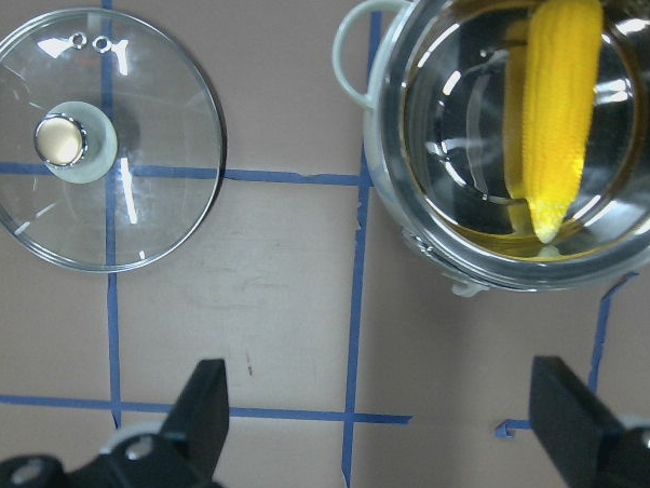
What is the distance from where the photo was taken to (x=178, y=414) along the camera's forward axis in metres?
0.114

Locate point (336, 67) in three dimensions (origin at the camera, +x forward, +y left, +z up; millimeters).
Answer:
(334, -8, 117)

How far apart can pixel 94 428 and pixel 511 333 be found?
1.418 feet

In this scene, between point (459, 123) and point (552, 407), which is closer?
point (552, 407)

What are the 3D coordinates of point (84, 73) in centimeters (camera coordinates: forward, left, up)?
(46.9, 21.9, 15.6)

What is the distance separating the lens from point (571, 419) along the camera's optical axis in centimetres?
11.6

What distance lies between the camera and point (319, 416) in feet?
1.672

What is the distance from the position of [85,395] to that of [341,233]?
0.309m

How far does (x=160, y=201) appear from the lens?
1.590 ft

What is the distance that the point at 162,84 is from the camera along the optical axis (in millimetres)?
467

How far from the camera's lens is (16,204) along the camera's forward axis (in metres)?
0.492

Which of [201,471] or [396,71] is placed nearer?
[201,471]

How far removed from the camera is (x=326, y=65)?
45.6 cm

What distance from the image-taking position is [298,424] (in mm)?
512

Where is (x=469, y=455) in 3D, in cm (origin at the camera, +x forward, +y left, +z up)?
(50.7, -14.7, -21.5)

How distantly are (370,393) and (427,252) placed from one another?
0.209 meters

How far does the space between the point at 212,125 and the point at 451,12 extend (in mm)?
233

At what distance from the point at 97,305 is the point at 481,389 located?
388mm

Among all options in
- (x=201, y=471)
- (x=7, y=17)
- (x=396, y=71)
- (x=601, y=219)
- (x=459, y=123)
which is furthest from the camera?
(x=7, y=17)

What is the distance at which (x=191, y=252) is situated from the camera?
19.32 inches

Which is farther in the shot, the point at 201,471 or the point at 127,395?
the point at 127,395

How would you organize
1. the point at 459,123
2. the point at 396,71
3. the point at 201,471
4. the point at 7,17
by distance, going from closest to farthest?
the point at 201,471
the point at 396,71
the point at 459,123
the point at 7,17

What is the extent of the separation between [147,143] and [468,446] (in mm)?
432
